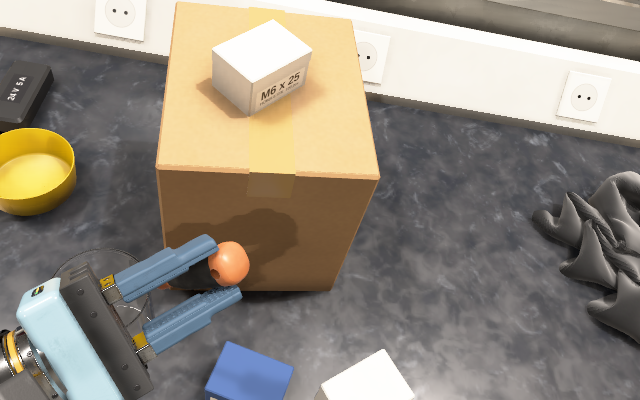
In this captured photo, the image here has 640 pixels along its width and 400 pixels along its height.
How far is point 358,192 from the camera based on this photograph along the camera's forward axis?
22.10 inches

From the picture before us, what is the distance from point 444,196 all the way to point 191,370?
48.1 cm

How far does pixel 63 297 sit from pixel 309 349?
0.401m

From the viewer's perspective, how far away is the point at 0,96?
2.649ft

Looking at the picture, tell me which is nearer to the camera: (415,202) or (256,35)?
(256,35)

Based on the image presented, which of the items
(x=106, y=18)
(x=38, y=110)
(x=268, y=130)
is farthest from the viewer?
(x=106, y=18)

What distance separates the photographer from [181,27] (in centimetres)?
62.3

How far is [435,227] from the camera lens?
33.45 inches

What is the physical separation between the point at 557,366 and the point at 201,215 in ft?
1.743

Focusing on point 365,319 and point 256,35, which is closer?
point 256,35

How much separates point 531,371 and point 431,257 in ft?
0.675

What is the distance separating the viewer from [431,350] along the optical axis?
2.385ft

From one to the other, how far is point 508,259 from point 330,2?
20.98 inches

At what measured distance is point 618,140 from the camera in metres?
1.039

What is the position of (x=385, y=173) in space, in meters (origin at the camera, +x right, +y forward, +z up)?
(0.109, 0.897, 0.044)

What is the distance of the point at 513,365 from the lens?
0.735m

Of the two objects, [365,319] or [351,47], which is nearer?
[351,47]

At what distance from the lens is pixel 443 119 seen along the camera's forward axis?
1.000 meters

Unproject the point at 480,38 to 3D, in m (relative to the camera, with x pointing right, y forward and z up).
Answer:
(0.289, 0.972, 0.291)

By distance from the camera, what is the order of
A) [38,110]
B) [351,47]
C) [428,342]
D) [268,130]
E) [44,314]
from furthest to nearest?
[38,110] > [428,342] > [351,47] > [268,130] > [44,314]

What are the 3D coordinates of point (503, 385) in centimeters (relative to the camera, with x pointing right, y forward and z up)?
(24.3, 71.6, -24.6)

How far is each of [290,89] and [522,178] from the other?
53.7cm

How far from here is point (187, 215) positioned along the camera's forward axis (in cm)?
57.1
